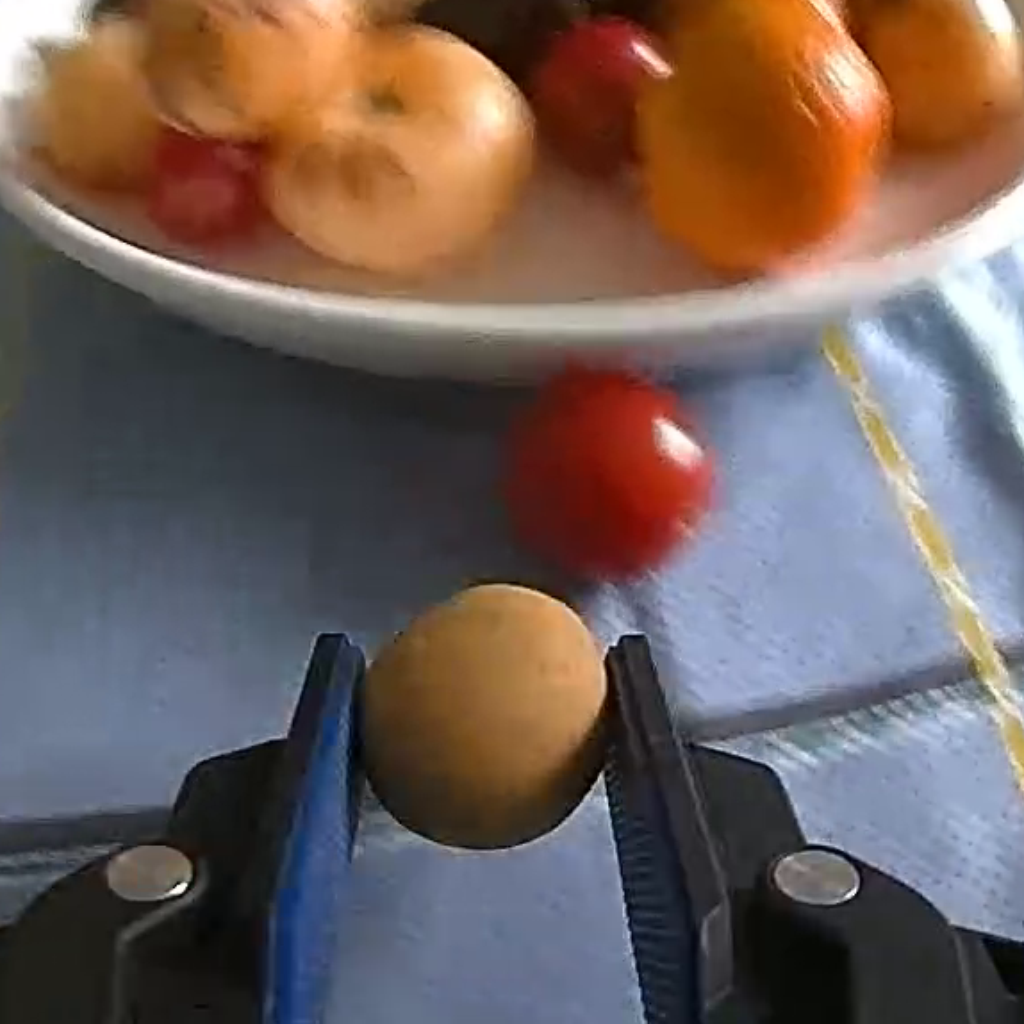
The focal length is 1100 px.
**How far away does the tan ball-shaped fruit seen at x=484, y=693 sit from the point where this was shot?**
4.1 inches

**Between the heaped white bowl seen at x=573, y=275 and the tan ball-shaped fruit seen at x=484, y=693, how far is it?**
4.3 inches

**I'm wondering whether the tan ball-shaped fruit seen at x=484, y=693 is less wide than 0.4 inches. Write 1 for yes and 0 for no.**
0

